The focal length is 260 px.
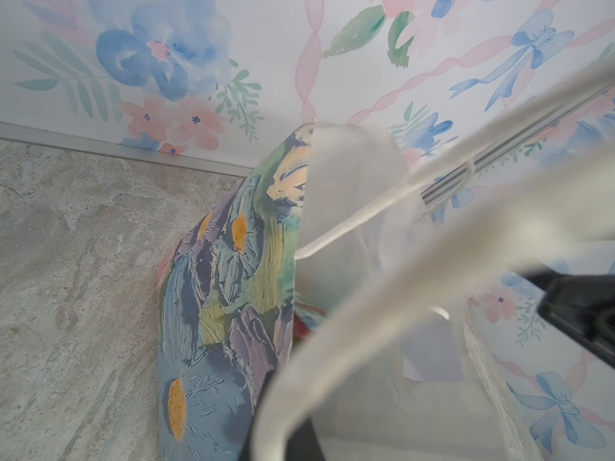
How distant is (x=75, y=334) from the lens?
0.239 m

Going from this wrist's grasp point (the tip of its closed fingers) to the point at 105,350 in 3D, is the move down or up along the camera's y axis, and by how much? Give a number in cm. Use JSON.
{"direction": "down", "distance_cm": 6.4}

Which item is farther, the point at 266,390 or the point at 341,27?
the point at 341,27

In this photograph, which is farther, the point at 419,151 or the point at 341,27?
the point at 419,151

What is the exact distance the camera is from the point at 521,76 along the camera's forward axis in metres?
0.559

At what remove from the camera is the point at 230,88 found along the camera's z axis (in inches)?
14.49

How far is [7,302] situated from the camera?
0.719 ft

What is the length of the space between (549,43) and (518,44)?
0.068 m

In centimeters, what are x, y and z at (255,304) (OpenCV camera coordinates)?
(-2.1, 2.8, 10.1)

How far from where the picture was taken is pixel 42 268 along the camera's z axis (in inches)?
9.66

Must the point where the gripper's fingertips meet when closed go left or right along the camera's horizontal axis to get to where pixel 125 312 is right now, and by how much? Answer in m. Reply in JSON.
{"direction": "left", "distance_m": 0.198}

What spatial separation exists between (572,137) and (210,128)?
788 mm

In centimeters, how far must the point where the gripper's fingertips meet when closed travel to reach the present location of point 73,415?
26.2

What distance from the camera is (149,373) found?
26.2cm

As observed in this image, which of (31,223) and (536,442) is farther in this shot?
(536,442)

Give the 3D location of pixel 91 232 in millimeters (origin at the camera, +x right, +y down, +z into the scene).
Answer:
(-261, 2, 287)

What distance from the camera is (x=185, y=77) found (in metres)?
0.332

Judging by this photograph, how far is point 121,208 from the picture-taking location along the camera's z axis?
319 millimetres

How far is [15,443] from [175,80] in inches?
15.18

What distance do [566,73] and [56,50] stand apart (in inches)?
34.75

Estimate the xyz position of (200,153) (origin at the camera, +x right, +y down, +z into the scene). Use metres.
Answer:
(-0.192, -0.126, 0.443)

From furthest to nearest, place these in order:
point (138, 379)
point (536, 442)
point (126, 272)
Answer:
point (536, 442) > point (126, 272) > point (138, 379)

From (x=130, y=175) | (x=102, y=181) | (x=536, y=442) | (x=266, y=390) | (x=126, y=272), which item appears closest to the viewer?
(x=266, y=390)

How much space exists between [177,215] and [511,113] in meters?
0.768

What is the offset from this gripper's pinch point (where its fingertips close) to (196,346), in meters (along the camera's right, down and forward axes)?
(-0.051, 0.006, 0.041)

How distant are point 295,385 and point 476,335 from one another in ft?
2.714

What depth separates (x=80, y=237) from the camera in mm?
278
